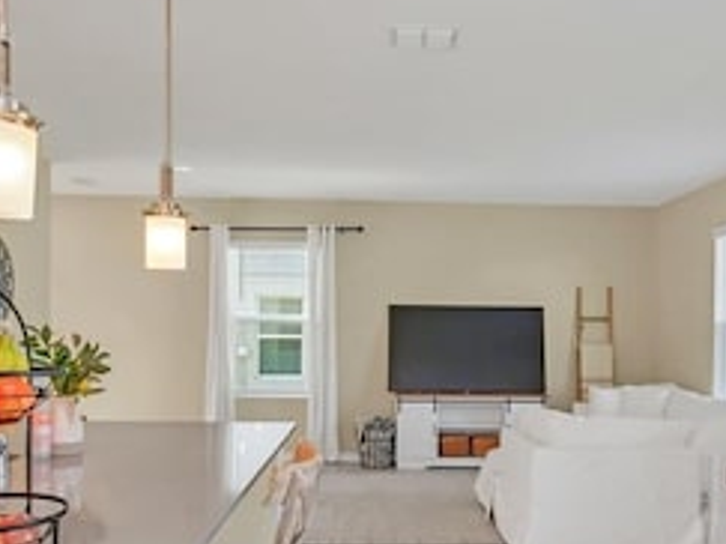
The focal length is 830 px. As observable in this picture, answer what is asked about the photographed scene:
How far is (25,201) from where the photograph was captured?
1.75 metres

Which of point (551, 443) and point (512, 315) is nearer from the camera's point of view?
point (551, 443)

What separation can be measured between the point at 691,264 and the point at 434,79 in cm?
403

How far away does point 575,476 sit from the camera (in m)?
4.17

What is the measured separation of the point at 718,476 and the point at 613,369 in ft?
12.7

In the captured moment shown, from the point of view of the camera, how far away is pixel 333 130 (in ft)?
17.4

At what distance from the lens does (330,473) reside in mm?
7204

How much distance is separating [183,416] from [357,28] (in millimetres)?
5176

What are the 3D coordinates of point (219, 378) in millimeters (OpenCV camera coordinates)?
(-1328, 1025, 7861)

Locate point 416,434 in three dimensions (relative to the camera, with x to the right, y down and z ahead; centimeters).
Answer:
(52, 153, 757)

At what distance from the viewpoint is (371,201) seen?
319 inches

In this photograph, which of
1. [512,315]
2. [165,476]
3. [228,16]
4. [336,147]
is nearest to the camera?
[165,476]

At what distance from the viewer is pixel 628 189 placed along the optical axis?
7.18m

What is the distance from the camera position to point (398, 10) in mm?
3339

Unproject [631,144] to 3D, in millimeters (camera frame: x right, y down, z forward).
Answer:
(1800, -828, 5473)

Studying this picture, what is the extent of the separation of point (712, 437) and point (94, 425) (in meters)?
3.10

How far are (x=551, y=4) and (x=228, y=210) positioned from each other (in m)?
5.33

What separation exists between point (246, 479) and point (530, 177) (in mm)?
4970

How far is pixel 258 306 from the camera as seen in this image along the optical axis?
8.16 meters

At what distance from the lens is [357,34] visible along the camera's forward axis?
3.61 metres

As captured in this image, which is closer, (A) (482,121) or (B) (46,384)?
(B) (46,384)

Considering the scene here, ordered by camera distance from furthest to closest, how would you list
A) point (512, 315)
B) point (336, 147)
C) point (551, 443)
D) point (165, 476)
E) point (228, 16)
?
point (512, 315)
point (336, 147)
point (551, 443)
point (228, 16)
point (165, 476)
